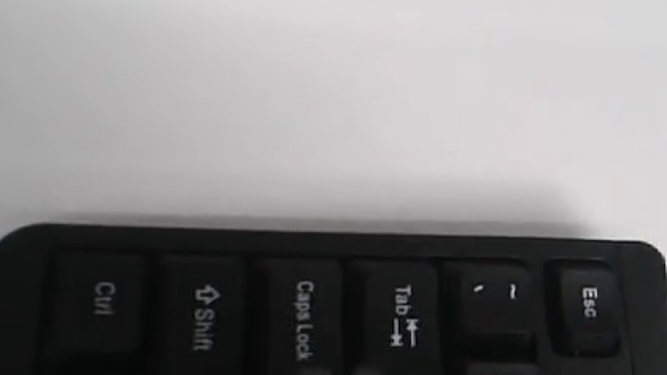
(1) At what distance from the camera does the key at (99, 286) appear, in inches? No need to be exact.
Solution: 6 inches.
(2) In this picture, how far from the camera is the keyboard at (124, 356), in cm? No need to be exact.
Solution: 14 centimetres.
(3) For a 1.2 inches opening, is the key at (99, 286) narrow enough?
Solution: Yep.
